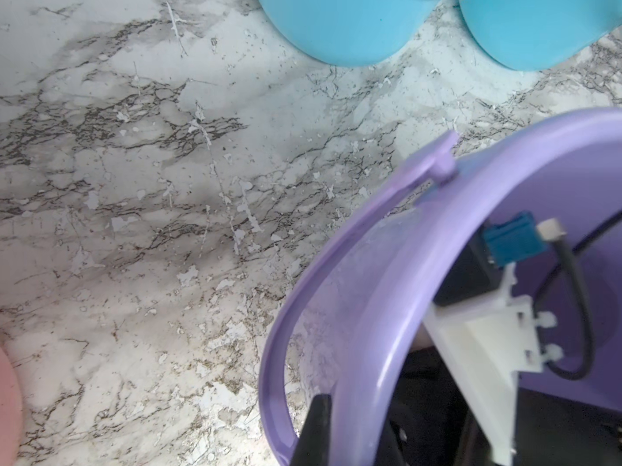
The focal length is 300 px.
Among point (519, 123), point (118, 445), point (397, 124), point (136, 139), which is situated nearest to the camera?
point (118, 445)

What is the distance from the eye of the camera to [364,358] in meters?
0.064

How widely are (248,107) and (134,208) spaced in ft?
0.384

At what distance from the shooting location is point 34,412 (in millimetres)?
207

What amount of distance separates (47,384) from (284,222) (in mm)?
186

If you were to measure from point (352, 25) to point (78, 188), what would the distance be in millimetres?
229

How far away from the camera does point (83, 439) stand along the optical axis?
20.9cm

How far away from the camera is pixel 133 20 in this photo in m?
0.254

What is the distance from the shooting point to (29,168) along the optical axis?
22.6 cm

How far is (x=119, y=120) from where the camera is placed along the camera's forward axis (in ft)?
0.792

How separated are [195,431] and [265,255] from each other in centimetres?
12.8

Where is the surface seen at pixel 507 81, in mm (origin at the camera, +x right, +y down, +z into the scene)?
(232, -168, 332)

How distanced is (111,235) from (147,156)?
0.200ft

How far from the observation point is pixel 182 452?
0.716ft

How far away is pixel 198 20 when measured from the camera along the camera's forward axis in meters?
0.264

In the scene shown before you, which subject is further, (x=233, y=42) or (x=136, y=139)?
(x=233, y=42)

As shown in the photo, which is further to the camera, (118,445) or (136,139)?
(136,139)

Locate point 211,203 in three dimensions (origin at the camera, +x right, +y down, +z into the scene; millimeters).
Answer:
(-77, -22, 246)

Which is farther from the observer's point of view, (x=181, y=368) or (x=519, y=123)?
(x=519, y=123)

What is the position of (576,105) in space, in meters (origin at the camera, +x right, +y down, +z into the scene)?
(0.344, -0.156, 0.356)

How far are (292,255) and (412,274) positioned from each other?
191 millimetres

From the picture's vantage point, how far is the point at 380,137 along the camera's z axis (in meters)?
0.285

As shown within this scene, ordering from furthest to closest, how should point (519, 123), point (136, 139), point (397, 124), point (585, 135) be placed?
point (519, 123), point (397, 124), point (136, 139), point (585, 135)
